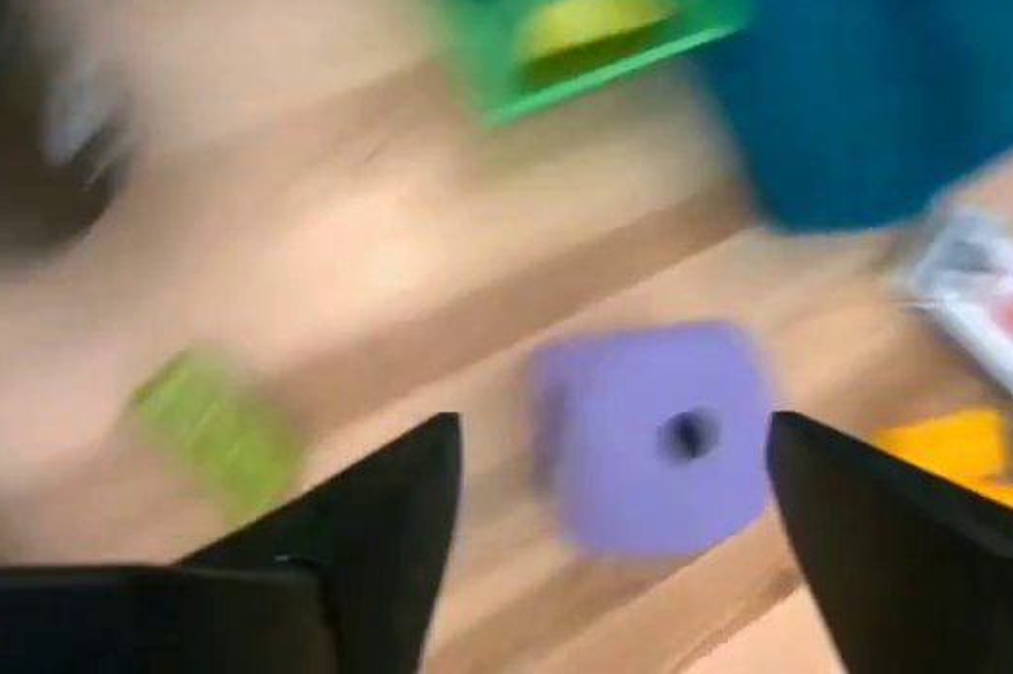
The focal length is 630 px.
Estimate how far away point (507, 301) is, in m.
0.283
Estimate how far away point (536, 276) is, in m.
0.287
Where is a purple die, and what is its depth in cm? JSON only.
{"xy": [651, 413], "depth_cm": 21.1}
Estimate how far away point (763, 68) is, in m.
0.326
